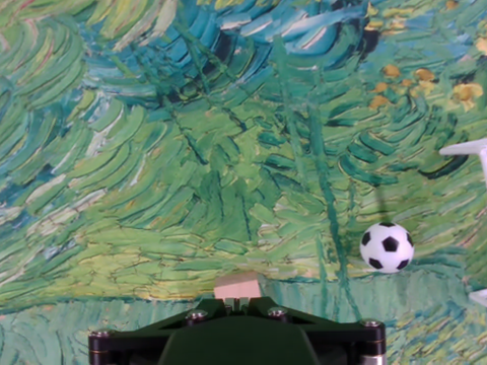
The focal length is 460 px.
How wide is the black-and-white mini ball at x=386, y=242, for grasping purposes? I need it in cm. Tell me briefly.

Approximately 3.4 centimetres.

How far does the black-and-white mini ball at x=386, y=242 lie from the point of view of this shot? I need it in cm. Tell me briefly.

30.9 centimetres, roughly.

